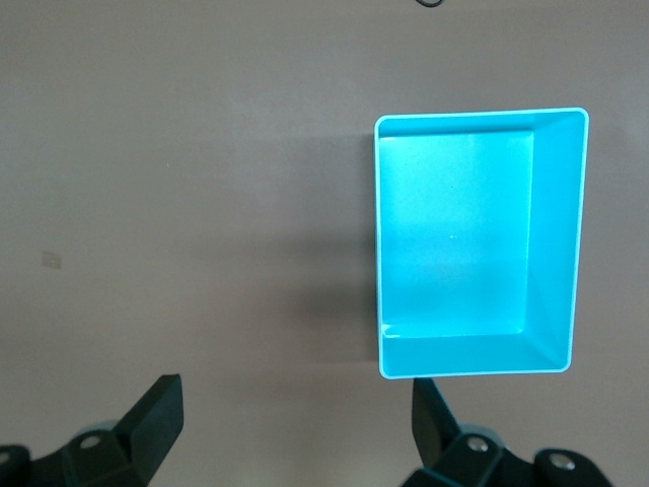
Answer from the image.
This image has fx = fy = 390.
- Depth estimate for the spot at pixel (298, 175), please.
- 0.553 m
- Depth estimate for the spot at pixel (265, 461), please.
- 0.628 m
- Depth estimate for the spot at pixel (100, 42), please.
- 0.525 m
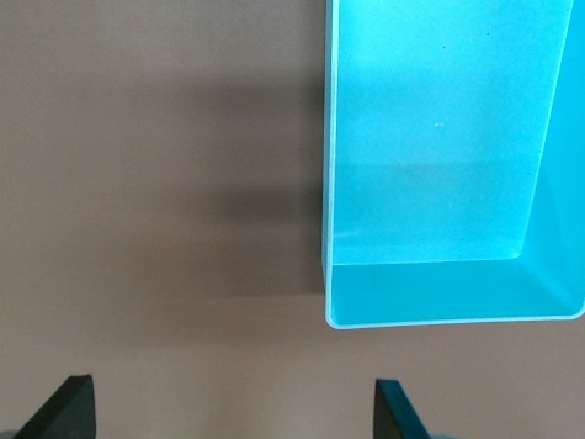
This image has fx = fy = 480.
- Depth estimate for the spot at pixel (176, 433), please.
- 0.601 m
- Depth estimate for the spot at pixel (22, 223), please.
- 0.477 m
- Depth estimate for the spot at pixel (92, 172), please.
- 0.462 m
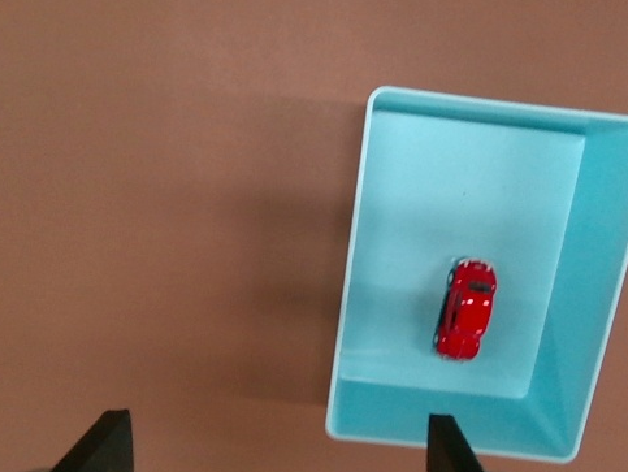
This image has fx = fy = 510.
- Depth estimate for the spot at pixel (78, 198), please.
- 0.530 m
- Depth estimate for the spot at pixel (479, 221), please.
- 0.527 m
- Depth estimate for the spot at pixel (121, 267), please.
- 0.544 m
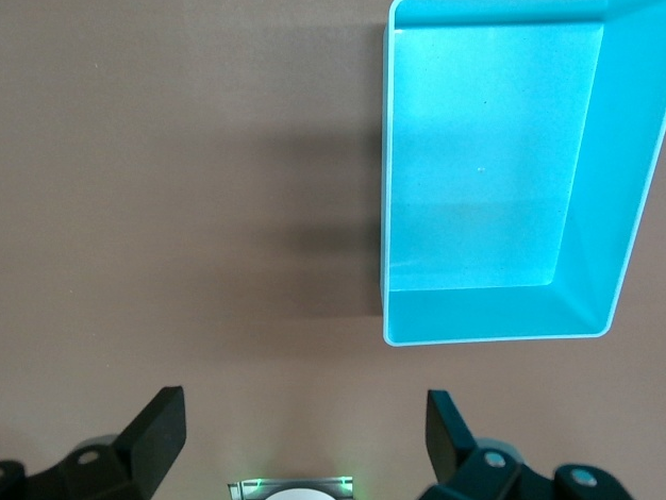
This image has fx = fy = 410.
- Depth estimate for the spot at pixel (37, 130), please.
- 0.434 m
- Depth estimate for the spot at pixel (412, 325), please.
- 0.453 m
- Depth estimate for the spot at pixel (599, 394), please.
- 0.592 m
